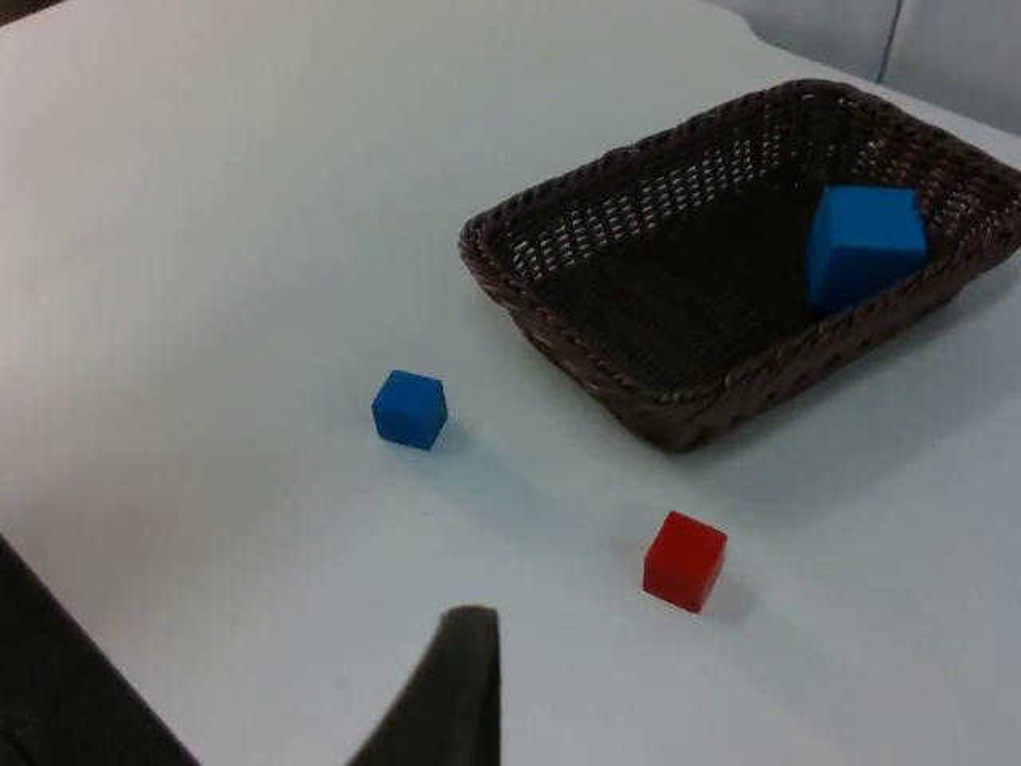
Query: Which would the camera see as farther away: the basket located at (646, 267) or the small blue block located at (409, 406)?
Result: The basket.
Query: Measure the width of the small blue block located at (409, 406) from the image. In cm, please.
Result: About 4.0 centimeters.
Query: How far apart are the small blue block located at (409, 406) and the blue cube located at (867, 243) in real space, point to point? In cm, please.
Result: About 25.7 centimeters.
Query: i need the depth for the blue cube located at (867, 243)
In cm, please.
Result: About 51.9 centimeters.
